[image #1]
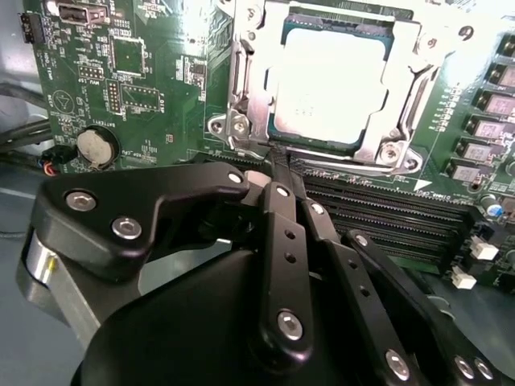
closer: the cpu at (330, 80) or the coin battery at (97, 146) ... The cpu.
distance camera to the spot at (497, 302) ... 16.7 cm.
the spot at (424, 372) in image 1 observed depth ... 7.9 cm.
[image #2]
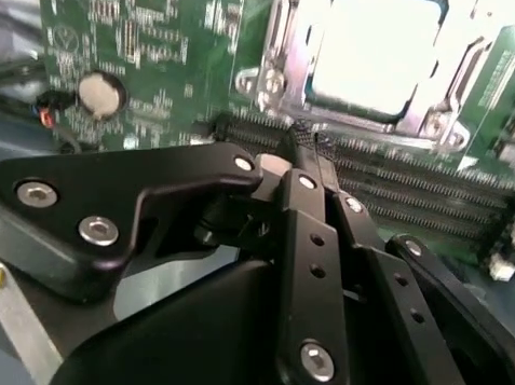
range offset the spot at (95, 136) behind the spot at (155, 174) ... 12.8 cm.
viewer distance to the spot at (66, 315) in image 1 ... 6.7 cm.
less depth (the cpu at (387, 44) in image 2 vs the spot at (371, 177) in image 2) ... The cpu at (387, 44) in image 2.
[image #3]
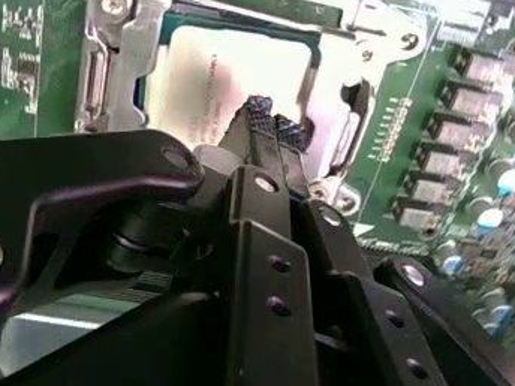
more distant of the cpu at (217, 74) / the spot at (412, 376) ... The cpu at (217, 74).
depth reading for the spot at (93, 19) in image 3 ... 15.5 cm.
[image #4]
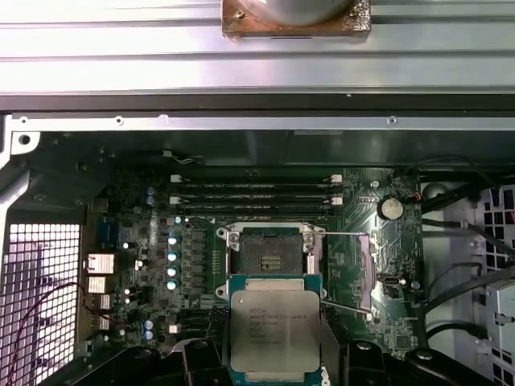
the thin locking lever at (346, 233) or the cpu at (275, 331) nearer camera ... The cpu.
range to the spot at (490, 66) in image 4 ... 33.0 cm.
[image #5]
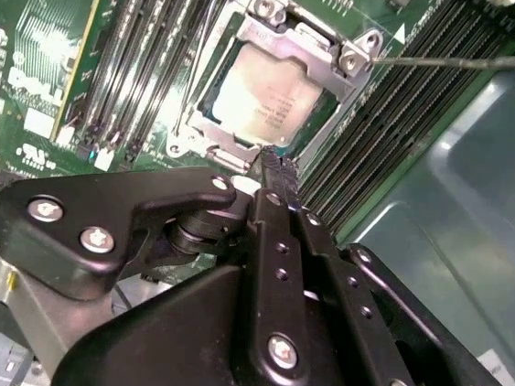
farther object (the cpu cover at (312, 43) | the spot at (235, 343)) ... The cpu cover at (312, 43).
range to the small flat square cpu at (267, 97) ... 17.2 cm.
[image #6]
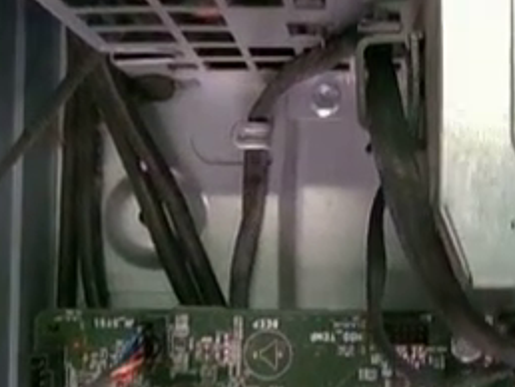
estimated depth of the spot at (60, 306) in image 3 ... 20.8 cm.
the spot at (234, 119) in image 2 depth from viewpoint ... 19.6 cm.
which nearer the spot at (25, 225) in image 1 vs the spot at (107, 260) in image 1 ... The spot at (107, 260) in image 1.
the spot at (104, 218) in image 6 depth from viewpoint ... 22.6 cm.
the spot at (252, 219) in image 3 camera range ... 10.5 cm.
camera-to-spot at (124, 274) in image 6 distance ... 22.4 cm.
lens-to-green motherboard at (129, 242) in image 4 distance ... 30.2 cm.
